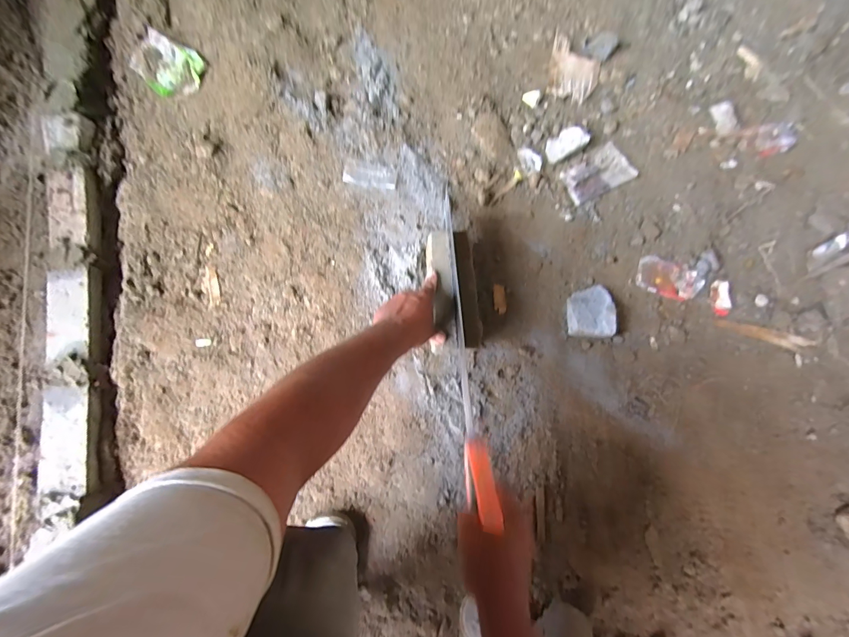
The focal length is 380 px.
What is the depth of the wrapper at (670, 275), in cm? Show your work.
Edges: (637, 264), (703, 285)
Actual span ≈ 13.4 cm
Span in the image = √((703 − 637)² + (285 − 264)²) = 69 px
Depth = focal length × actual span ÷ span in the image = 380 × 13.4 ÷ 69 = 73.8 cm
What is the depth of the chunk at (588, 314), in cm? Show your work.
Edges: (595, 284), (595, 338)
Actual span ≈ 9.9 cm
Span in the image = 338 − 284 = 54 px
Depth = focal length × actual span ÷ span in the image = 380 × 9.9 ÷ 54 = 69.7 cm
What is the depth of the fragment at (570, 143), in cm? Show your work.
Edges: (546, 157), (588, 132)
Actual span ≈ 10.2 cm
Span in the image = √((588 − 546)² + (157 − 132)²) = 49 px
Depth = focal length × actual span ÷ span in the image = 380 × 10.2 ÷ 49 = 79.1 cm
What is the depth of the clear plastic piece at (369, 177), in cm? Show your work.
Edges: (343, 171), (396, 180)
Actual span ≈ 10.6 cm
Span in the image = √((396 − 343)² + (180 − 171)²) = 54 px
Depth = focal length × actual span ÷ span in the image = 380 × 10.6 ÷ 54 = 74.6 cm
